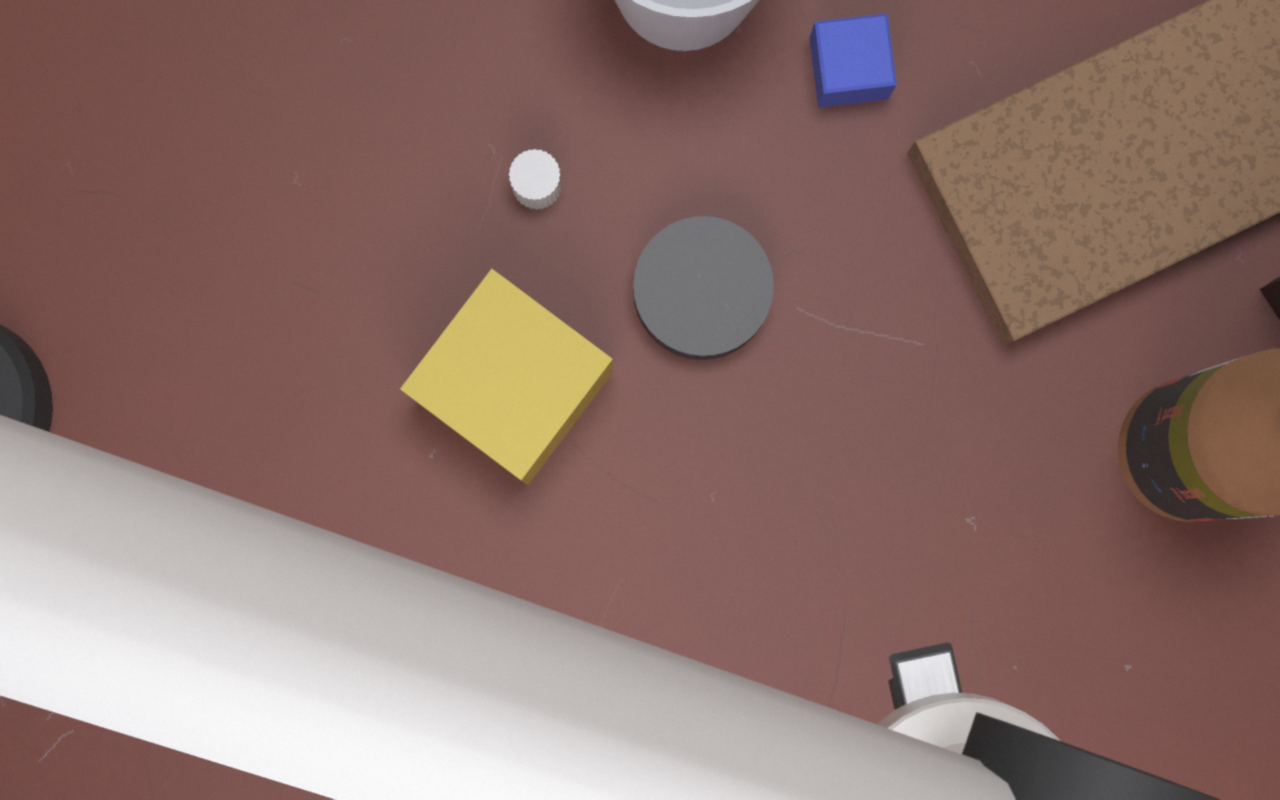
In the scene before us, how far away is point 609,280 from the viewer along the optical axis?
2.992 feet

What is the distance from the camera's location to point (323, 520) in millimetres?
904

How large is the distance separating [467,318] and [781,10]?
0.197 metres

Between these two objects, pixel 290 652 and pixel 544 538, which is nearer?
pixel 290 652

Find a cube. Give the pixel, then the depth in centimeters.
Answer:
(852,60), 88.9 centimeters

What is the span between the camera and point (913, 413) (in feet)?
2.981

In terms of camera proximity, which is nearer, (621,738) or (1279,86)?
(621,738)

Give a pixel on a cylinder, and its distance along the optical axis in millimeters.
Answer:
(702, 288), 891 millimeters

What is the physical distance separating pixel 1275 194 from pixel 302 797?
1.537 ft

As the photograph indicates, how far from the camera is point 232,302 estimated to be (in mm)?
910

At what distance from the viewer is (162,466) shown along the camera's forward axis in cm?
90.5

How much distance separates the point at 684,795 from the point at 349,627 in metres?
0.071

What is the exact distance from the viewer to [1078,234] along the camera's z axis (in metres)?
0.887

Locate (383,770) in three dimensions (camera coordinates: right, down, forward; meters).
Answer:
(-0.046, 0.066, 0.388)

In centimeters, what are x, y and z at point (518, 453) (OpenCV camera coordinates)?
(-4.7, 2.1, 84.7)

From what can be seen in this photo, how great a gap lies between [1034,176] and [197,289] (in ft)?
1.146

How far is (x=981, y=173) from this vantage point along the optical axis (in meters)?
0.888

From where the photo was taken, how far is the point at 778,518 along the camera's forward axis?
2.970ft
